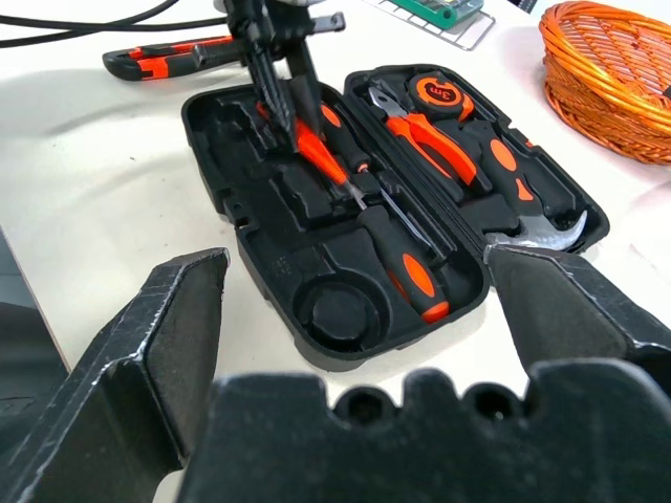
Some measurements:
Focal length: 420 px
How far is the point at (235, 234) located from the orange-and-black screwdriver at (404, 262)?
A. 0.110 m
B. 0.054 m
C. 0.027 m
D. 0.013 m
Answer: A
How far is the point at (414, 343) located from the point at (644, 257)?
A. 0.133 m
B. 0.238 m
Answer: B
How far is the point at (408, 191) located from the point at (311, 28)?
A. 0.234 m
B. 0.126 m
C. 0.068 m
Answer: B
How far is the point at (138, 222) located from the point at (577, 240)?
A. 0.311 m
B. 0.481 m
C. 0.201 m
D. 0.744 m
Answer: A
